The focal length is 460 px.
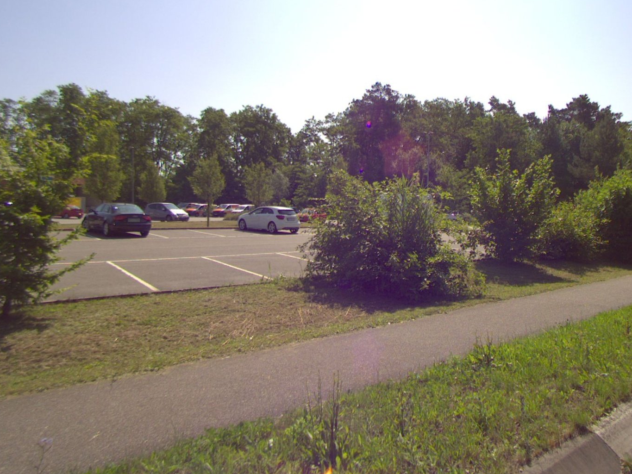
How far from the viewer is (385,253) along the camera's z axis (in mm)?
9905

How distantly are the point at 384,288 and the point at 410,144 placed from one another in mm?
66668

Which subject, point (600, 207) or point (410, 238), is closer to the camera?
point (410, 238)

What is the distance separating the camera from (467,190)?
596 inches

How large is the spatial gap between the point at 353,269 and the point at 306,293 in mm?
1293

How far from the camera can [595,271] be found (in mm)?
14383

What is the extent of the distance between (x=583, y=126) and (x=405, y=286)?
62305 mm

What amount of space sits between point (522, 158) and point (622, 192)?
38468 millimetres

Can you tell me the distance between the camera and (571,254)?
16.4m

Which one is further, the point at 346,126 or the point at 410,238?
the point at 346,126

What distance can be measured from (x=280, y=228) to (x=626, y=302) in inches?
742

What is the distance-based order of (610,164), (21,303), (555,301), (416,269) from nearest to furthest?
1. (21,303)
2. (555,301)
3. (416,269)
4. (610,164)

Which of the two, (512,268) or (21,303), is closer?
(21,303)

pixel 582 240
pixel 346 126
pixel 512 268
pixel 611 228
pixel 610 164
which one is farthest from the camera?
pixel 346 126

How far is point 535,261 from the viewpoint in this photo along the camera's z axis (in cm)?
1511

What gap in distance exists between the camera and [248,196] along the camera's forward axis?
38.7m

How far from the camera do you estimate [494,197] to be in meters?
14.8

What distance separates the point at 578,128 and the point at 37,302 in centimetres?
6567

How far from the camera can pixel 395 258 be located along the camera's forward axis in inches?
350

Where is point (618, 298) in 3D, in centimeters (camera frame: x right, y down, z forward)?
(608, 120, 885)

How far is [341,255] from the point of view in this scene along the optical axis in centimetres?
1058

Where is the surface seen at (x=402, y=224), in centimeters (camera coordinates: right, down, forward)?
(200, -29, 1050)

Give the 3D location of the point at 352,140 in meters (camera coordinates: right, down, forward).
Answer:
(6.00, -15.24, 74.81)
